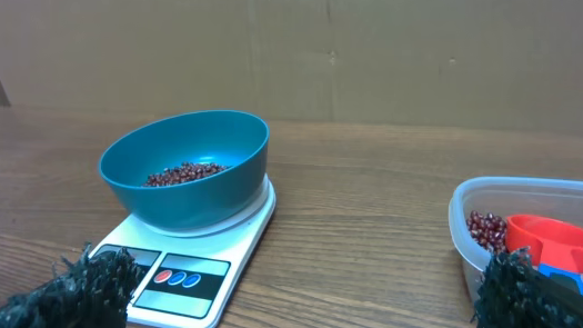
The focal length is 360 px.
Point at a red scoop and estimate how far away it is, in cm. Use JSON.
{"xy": [556, 251], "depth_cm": 24.2}
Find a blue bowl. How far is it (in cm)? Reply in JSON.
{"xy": [221, 137], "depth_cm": 44.6}
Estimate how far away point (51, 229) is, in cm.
42.0
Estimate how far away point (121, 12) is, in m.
0.682
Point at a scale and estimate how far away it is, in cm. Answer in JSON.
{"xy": [192, 261], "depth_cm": 32.8}
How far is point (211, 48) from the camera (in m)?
0.663
